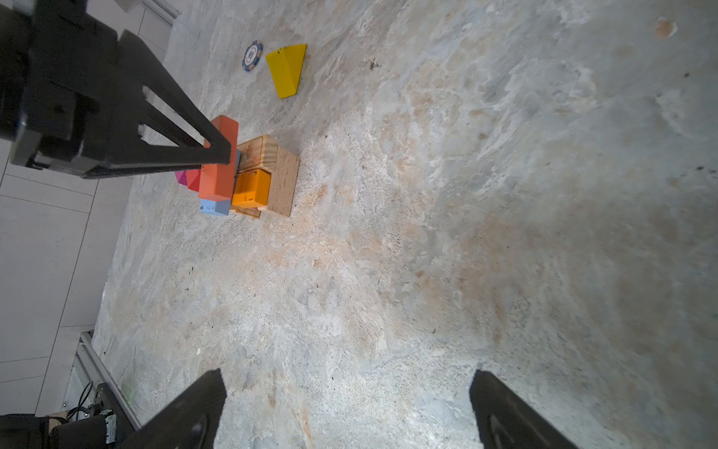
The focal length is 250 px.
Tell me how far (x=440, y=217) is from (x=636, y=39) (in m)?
0.126

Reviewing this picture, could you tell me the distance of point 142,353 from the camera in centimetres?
39.3

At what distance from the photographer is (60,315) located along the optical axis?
0.544 meters

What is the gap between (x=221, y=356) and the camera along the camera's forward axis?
0.281 metres

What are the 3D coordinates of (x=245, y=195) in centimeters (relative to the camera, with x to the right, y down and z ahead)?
(-9.1, -3.9, 22.9)

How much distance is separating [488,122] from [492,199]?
1.93 inches

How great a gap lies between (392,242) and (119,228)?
695mm

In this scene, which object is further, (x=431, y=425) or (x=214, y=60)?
(x=214, y=60)

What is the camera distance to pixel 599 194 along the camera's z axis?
0.129 meters

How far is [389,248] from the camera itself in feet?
0.622

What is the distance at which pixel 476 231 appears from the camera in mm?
158

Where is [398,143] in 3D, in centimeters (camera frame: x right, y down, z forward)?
(4.2, -7.3, 20.0)

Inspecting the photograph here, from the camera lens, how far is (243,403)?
249mm

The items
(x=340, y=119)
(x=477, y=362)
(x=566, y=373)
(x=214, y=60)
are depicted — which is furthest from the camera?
(x=214, y=60)

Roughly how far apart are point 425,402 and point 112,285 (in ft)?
2.131

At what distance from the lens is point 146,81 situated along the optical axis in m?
0.146

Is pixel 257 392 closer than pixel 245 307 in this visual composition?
Yes

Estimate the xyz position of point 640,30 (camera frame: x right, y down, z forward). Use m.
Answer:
(0.152, -0.103, 0.132)

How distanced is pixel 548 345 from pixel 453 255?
0.210 ft

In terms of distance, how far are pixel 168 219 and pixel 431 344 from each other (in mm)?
444

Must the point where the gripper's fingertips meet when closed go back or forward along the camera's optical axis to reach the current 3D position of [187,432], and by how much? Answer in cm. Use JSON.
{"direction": "back", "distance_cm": 2.2}

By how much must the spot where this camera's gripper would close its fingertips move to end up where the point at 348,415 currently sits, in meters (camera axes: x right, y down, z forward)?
(0.003, 0.069, 0.091)

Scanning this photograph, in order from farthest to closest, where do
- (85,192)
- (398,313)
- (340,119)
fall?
(85,192)
(340,119)
(398,313)

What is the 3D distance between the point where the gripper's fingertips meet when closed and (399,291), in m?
0.096

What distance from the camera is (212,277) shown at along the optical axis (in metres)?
0.318

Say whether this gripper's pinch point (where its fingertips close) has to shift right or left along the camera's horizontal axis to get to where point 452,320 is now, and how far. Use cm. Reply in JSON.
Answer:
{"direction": "right", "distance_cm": 6.8}

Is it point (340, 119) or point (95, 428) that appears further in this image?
point (95, 428)
